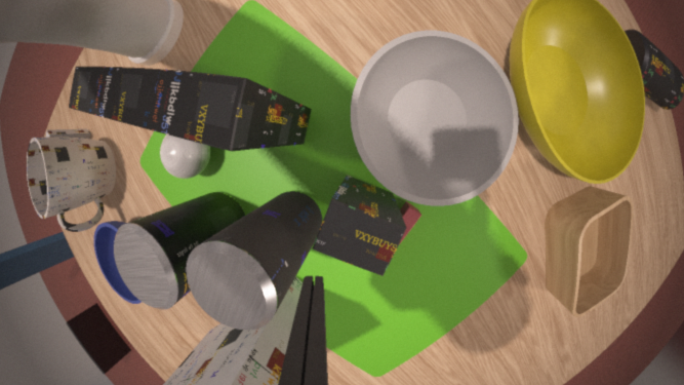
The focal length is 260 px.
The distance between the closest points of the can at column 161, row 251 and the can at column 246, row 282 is 0.9 inches.
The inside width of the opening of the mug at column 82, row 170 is 3.5 inches.
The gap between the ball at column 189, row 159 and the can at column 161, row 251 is 0.8 inches.
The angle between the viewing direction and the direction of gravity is 13 degrees.
